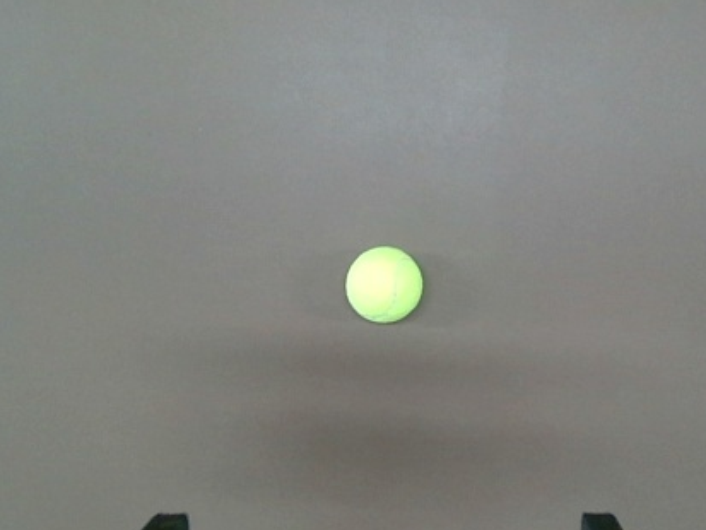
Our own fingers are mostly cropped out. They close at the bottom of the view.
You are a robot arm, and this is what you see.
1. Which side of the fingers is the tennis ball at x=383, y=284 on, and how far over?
left 3 centimetres
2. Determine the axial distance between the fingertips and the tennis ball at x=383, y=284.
about 40 centimetres
